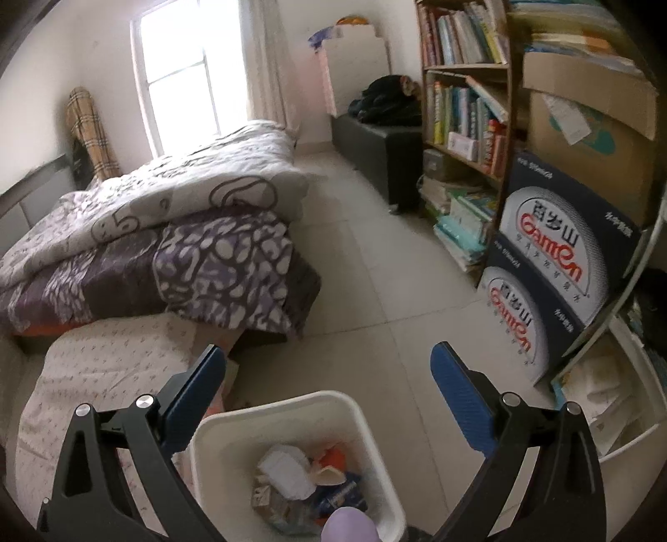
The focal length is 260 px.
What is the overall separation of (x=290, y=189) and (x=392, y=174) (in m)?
0.619

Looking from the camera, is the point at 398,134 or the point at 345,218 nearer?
the point at 398,134

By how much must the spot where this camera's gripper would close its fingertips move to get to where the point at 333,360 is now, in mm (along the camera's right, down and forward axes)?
(12, 175, 502)

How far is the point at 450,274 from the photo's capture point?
2.669 feet

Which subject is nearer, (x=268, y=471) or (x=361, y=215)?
(x=268, y=471)

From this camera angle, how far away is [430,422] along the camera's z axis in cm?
46.9

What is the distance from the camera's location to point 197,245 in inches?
17.36

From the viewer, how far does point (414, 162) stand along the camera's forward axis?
94.8 cm

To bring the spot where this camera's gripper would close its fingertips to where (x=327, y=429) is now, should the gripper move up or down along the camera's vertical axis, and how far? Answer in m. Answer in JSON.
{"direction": "down", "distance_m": 0.204}

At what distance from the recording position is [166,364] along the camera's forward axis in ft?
1.122

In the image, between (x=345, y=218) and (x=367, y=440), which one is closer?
(x=367, y=440)

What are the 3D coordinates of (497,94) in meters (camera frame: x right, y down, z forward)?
(0.457, -0.490, 0.444)

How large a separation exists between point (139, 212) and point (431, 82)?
1.037 m

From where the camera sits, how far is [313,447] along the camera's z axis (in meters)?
0.399

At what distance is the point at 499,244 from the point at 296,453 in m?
0.675

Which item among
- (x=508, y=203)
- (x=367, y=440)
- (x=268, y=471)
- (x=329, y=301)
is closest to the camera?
(x=367, y=440)

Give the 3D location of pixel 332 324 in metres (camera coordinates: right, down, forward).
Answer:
(0.013, 0.134, 0.720)

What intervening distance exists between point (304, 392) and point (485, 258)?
0.634 m

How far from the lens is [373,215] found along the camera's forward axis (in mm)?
1164

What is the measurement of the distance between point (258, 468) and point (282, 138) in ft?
4.147

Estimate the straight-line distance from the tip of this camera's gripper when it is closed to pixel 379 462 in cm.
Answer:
19.9

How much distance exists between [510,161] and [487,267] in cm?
31.3

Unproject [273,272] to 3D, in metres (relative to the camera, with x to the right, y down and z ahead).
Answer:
(-0.104, -0.009, 0.478)

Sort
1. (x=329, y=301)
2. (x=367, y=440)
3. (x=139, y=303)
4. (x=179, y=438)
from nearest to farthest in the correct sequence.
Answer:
(x=179, y=438) → (x=367, y=440) → (x=139, y=303) → (x=329, y=301)

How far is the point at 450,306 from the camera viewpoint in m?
0.710

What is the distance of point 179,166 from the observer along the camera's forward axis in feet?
3.088

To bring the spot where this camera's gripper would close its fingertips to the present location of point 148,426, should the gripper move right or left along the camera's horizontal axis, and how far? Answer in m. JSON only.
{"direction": "left", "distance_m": 0.053}
